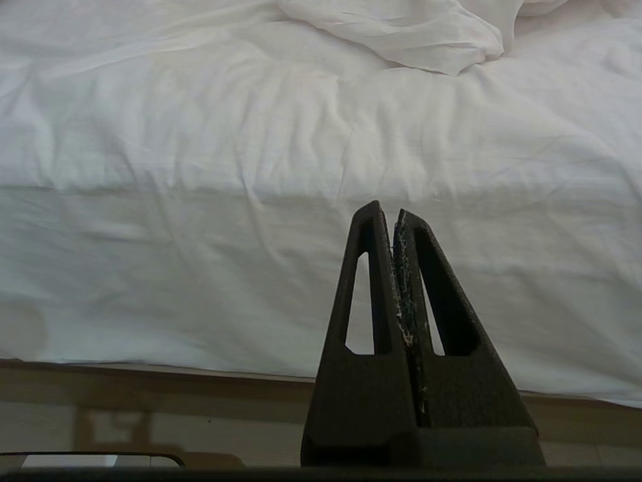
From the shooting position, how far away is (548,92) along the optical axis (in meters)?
0.33

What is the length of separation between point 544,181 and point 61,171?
37.3 cm

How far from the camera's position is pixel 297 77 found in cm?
38.4

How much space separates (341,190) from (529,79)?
186 millimetres

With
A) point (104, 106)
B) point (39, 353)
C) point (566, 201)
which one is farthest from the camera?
point (39, 353)

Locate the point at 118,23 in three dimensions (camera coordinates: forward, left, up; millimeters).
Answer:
(508, 226, 244)

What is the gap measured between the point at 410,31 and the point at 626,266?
0.26 m

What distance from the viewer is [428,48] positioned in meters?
0.37

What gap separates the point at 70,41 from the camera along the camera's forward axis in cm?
47.1

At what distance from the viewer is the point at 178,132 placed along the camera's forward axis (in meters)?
0.35

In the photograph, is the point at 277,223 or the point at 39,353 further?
the point at 39,353

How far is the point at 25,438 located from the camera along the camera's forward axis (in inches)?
29.89

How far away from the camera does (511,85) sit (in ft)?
1.10

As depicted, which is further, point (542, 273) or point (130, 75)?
point (130, 75)

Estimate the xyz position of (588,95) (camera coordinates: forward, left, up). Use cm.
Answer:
(32.5, -21.2, 11.5)

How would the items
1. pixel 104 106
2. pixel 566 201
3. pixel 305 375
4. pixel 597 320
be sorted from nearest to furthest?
1. pixel 566 201
2. pixel 597 320
3. pixel 104 106
4. pixel 305 375

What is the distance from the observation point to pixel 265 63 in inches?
16.13

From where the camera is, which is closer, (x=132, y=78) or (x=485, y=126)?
(x=485, y=126)

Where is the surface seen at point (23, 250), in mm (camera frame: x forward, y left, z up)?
(417, 268, -9)

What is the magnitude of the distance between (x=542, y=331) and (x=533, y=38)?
0.29 metres

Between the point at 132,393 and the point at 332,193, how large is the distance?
0.66m

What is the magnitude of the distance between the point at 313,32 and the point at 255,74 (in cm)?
10.9

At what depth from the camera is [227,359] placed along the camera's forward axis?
1.456 ft
